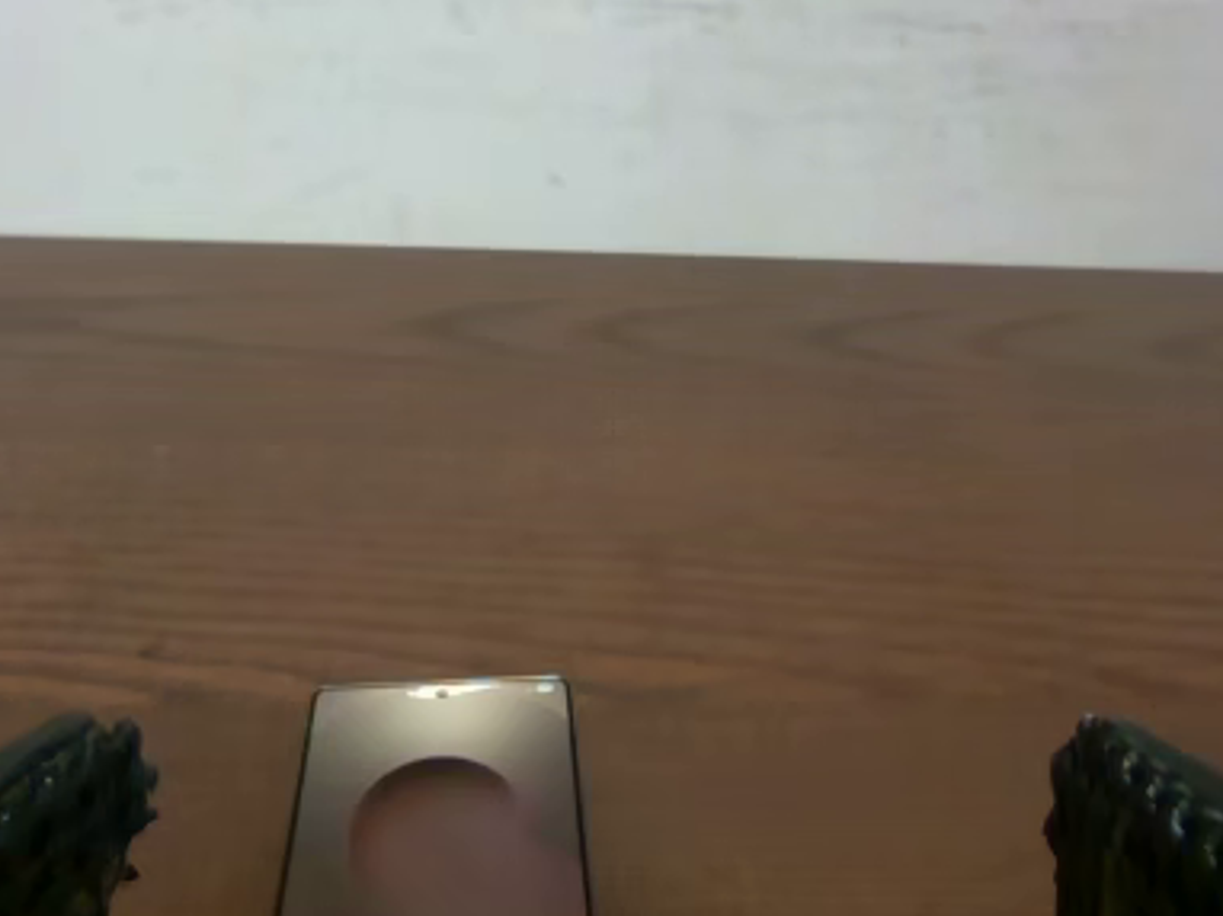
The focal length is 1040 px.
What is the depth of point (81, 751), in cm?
8.9
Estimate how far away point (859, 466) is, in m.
0.438
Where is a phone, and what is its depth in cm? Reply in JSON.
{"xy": [433, 888], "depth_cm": 26.2}
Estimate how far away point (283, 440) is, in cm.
42.7
